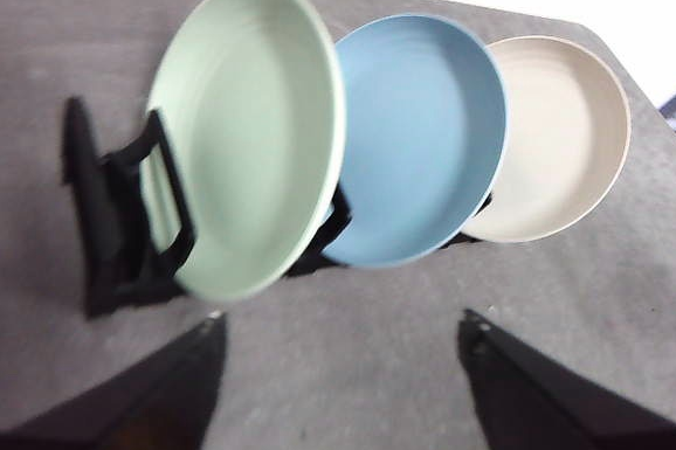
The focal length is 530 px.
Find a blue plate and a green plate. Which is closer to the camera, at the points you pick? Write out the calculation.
Blue plate: at (425, 95), depth ≈ 42.3 cm
Green plate: at (248, 91), depth ≈ 36.5 cm
Comparison: 36.5 < 42.3
Closer: green plate
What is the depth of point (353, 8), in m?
0.70
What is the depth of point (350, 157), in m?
0.45
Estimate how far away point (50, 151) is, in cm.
40.8
